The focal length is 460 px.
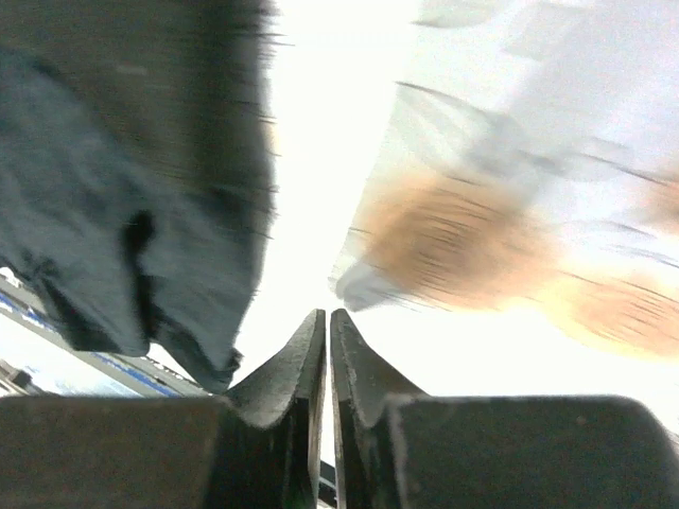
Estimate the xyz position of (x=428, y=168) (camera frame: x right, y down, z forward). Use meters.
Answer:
(0.018, -0.018, 0.095)

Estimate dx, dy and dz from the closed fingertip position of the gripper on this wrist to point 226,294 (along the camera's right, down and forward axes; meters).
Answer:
(-0.041, -0.004, 0.030)

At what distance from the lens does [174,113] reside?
0.379 feet

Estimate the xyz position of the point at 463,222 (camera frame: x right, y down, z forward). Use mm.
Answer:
(27, -7, 102)

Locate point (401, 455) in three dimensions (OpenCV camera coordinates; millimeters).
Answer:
(4, 13, 31)

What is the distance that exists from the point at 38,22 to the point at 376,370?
118 mm

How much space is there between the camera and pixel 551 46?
6.9 cm

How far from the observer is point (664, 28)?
0.062 metres

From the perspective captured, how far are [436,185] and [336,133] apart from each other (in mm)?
24

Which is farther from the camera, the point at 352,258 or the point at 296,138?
the point at 352,258

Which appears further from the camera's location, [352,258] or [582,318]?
[352,258]

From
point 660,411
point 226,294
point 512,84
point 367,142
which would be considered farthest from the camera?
point 226,294

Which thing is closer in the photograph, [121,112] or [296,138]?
[296,138]

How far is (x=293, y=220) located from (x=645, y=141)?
82 mm

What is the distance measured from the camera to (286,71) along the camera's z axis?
9.2cm

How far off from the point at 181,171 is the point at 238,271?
0.045 m

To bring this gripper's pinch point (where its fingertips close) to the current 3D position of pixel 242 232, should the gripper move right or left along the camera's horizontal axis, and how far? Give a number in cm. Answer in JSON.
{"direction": "left", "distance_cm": 2.6}

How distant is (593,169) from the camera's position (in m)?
0.080

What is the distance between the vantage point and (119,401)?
1.30 inches

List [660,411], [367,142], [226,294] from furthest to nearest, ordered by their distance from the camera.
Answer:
[226,294] > [660,411] > [367,142]

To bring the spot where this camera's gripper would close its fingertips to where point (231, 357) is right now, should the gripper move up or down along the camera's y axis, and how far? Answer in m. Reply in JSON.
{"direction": "down", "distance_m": 0.032}

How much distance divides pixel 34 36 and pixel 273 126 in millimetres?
72

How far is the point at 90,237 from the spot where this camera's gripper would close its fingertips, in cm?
9.9

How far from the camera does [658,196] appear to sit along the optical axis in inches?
3.12

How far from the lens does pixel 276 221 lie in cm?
13.1

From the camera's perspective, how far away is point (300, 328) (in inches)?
4.80
